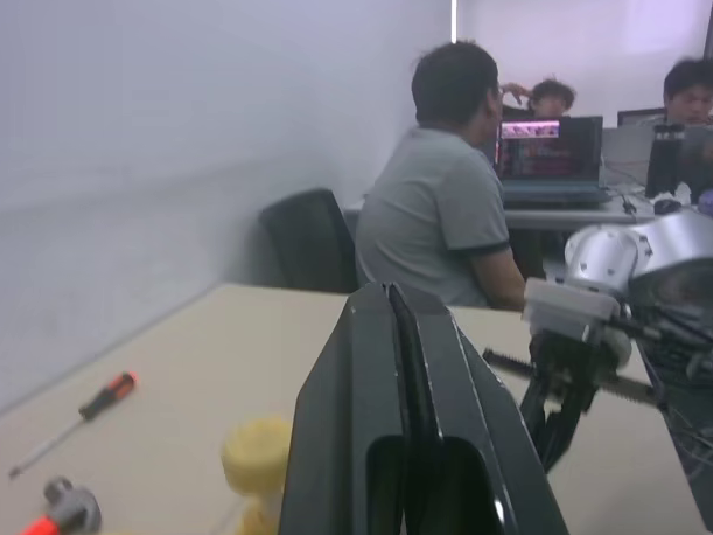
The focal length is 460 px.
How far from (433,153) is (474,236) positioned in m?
0.19

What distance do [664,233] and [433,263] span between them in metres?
0.65

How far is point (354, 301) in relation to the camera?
0.259 ft

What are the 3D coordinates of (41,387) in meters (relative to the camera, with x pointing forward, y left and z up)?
(0.626, 0.434, -0.165)

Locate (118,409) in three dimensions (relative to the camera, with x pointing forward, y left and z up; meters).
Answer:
(0.564, 0.294, -0.176)

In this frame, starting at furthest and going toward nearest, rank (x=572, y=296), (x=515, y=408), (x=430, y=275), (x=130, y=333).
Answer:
(x=430, y=275)
(x=130, y=333)
(x=572, y=296)
(x=515, y=408)

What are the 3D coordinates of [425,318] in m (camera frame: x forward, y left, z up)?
(0.077, -0.011, -0.008)

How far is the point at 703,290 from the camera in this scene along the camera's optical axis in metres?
0.31

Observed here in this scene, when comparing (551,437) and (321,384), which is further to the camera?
(551,437)

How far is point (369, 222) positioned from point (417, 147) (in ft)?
0.61

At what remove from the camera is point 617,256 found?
0.32m

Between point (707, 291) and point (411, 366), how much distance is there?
1.079 ft

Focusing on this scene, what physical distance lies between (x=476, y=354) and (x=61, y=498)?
1.568 feet

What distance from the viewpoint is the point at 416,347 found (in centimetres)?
7.1

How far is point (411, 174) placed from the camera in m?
0.96

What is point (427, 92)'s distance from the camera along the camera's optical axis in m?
0.99

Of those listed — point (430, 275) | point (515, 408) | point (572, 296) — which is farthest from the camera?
point (430, 275)

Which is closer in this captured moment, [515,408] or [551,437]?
[515,408]

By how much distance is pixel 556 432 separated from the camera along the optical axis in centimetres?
30.8

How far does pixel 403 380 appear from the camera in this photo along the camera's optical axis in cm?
6.7

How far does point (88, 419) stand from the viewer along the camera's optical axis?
1.776 feet

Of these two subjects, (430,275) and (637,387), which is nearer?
(637,387)

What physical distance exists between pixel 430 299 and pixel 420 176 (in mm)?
891
